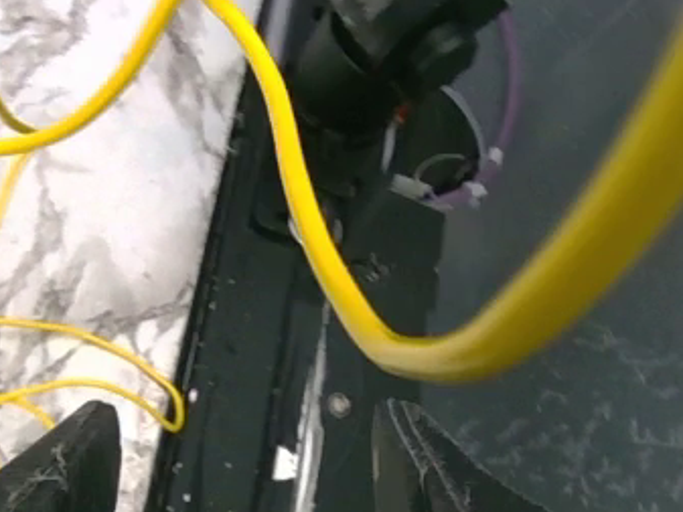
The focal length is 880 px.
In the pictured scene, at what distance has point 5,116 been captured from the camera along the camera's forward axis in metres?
0.423

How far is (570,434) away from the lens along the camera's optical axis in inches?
19.56

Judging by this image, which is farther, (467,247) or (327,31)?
(467,247)

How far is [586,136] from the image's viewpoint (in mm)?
612

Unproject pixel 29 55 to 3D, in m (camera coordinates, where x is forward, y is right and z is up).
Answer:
(0.447, -0.160, 0.102)

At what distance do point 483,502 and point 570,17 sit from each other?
0.618 metres

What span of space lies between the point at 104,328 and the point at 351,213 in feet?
0.507

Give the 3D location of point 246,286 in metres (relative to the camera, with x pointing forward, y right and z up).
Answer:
(0.445, -0.049, -0.016)

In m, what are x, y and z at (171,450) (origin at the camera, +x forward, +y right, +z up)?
(0.392, -0.078, -0.089)

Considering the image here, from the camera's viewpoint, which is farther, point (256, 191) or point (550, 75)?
point (550, 75)

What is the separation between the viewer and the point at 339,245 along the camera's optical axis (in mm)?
473

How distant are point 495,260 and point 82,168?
0.798 feet

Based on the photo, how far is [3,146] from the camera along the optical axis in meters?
0.401

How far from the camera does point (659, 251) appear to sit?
1.952 feet

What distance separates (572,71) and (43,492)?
1.952ft

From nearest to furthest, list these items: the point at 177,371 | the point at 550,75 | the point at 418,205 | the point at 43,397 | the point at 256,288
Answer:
the point at 43,397, the point at 177,371, the point at 256,288, the point at 418,205, the point at 550,75

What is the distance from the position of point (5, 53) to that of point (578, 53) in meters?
0.400

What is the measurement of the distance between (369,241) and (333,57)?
10.0 centimetres

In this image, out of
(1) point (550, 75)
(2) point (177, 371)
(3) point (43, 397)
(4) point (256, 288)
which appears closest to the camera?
(3) point (43, 397)

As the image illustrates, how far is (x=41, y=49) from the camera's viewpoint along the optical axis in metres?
0.452

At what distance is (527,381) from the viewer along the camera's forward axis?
498mm

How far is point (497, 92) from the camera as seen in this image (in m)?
0.591

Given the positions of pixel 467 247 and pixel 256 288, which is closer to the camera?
pixel 256 288
